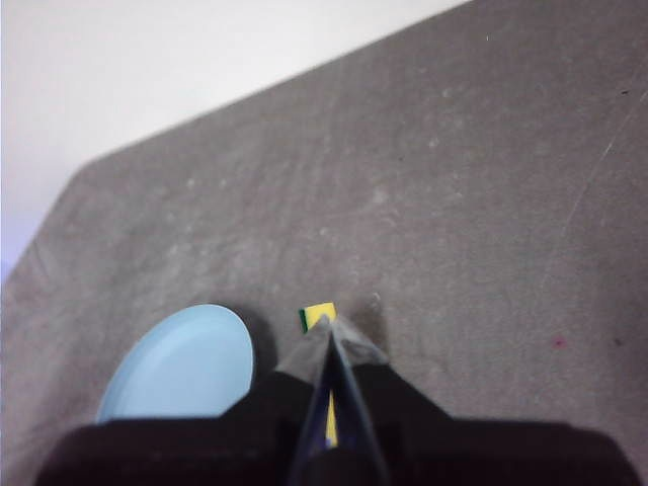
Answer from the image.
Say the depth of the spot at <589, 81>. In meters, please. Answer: Roughly 0.456 m from the viewpoint.
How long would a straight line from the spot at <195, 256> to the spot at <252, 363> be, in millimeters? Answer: Around 227 mm.
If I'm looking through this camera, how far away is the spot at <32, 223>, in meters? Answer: Estimated at 1.020 m.
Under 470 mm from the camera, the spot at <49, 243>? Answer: No.
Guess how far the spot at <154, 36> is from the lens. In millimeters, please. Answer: Roughly 750 mm.
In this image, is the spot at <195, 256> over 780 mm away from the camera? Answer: No.
